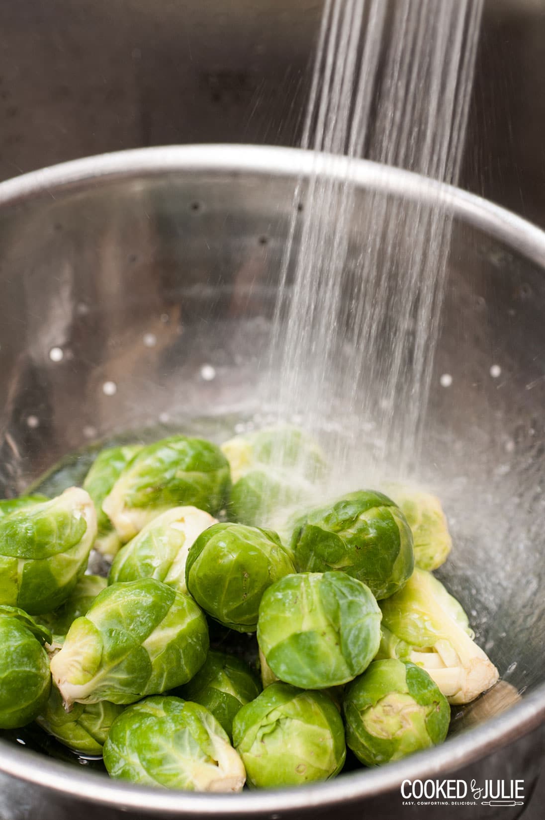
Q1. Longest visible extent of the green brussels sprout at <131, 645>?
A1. 4.2 centimeters

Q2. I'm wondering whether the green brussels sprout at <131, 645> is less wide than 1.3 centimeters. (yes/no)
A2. no

